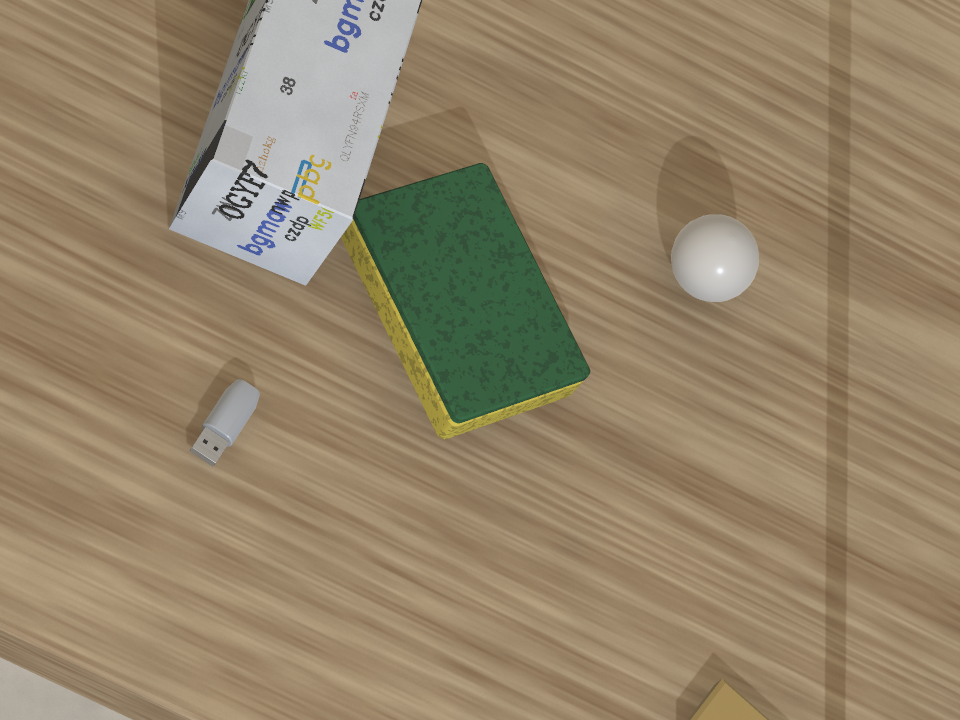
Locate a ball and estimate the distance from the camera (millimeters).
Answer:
(715, 258), 1451 millimeters

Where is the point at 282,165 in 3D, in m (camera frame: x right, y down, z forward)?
(-0.082, -0.081, 1.355)

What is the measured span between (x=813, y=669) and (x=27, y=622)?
0.351m

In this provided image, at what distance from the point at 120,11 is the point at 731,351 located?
1.032 ft

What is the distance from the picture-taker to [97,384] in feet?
4.454

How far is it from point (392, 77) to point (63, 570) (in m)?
0.256

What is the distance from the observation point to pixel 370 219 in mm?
1409

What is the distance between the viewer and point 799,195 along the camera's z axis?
5.013ft

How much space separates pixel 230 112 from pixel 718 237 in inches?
9.33

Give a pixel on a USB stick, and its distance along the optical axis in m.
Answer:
(226,421), 1.360 m

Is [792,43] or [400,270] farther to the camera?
[792,43]

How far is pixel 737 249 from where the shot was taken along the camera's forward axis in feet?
4.769

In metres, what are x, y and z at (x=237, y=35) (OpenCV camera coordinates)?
(-0.108, -0.145, 1.447)

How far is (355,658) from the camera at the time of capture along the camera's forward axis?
1.348m

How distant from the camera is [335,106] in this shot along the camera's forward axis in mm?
1376

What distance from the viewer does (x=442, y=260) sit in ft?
4.637

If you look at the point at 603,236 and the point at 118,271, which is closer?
the point at 118,271

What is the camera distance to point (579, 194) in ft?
4.868
